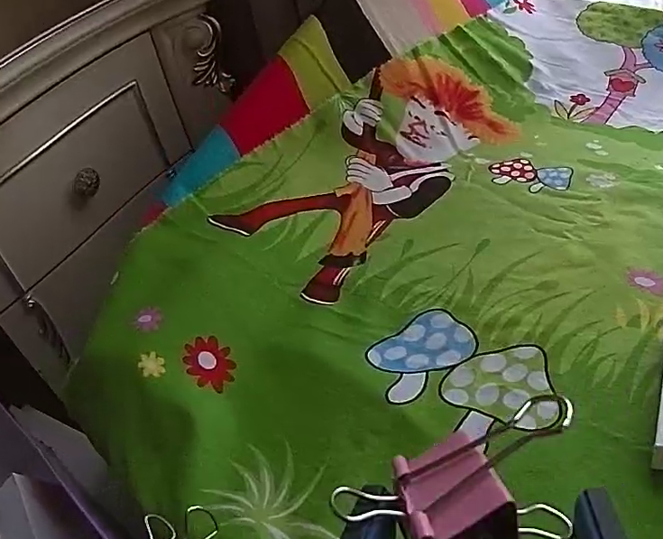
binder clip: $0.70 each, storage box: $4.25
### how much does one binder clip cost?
$0.70

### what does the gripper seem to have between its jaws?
looks like a pink binder clip

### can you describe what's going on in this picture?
a bright green cartoon-print cloth is spread out, showing a character with wild orange hair plus flowers and mushrooms. a pink binder clip with metal wire handles is in the foreground at the bottom. a greyish cabinet with carved trim and a round knob stands at the upper left.

### What's the depth of the pink binder clip at (455, 507) in this frame?
Approximately 9.5 cm.

### Could you figure out which of the surface at (245, 81) and the surface at (151, 299) is farther away?
The surface at (245, 81).

### How far away from the viewer does the surface at (18, 485) sit?
Approximately 29.2 cm.

### Distance to the surface at (31, 227) exceeds distance to the surface at (462, 354) by how much?
Approximately 21.4 cm.

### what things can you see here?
a pink binder clip, metal wire loops, a green cartoon-print cloth, and a cabinet with a round knob.

